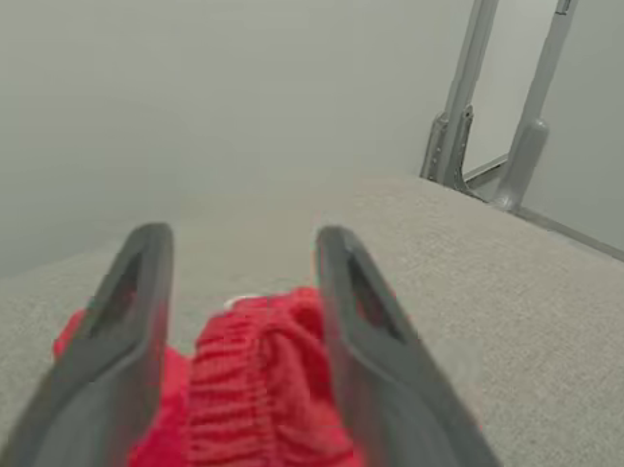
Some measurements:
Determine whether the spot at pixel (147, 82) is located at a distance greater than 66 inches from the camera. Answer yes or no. No
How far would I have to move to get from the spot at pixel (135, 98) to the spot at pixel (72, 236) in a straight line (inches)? The distance is about 6.6 inches.
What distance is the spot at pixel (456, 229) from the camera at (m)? Maybe 0.519 metres.
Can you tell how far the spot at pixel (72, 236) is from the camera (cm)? I'd estimate 71.8 centimetres.
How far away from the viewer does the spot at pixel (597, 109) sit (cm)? I'd say 96.8 centimetres.
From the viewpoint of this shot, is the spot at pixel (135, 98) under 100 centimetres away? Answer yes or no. Yes
